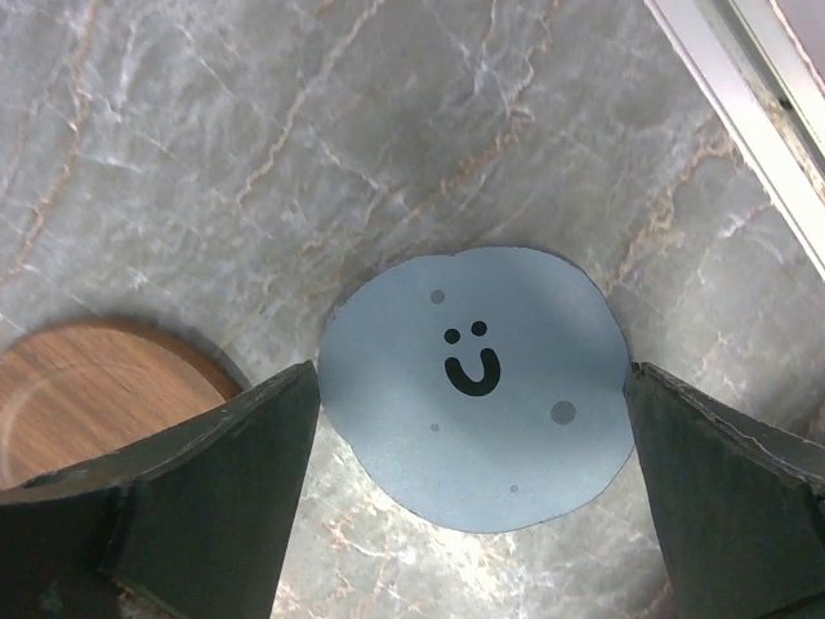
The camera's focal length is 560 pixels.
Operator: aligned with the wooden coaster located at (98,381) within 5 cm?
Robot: no
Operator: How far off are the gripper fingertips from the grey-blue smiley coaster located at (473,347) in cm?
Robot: Around 0.7 cm, I'd say.
